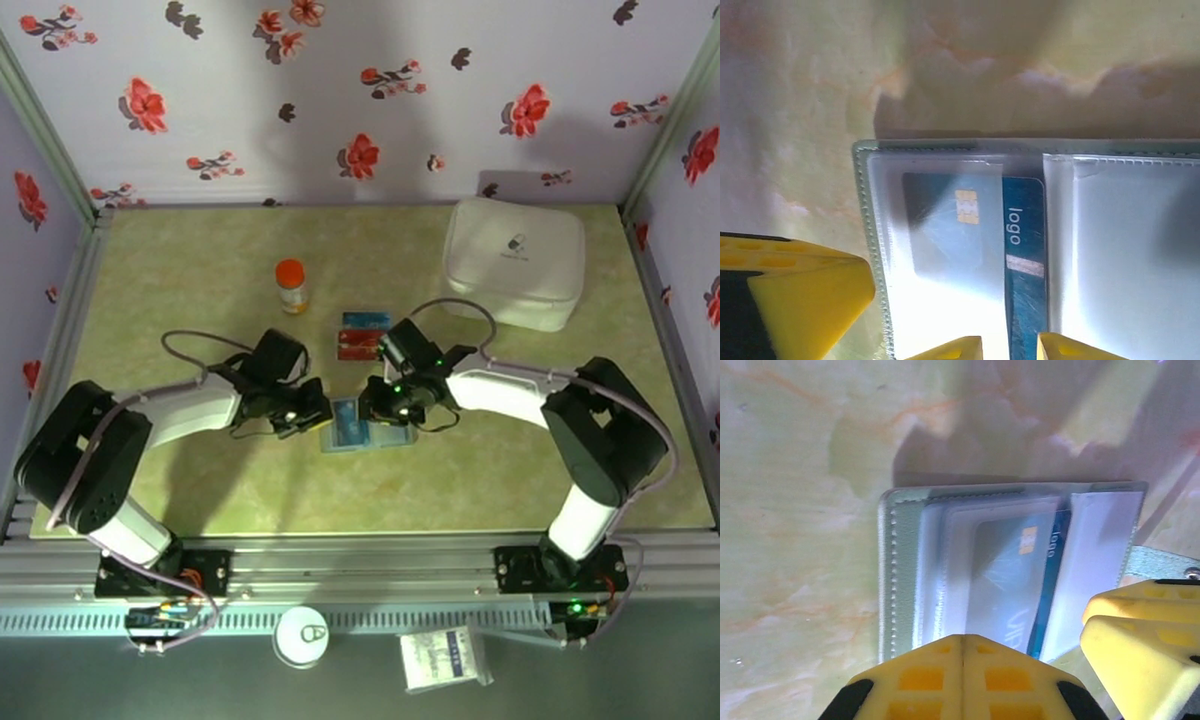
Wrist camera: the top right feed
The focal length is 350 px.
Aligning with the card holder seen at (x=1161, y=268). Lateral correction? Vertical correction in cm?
You'd go 3.8 cm to the right and 2.4 cm up.
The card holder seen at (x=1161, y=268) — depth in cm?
Depth: 8.6 cm.
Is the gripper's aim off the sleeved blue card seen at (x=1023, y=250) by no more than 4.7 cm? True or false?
true
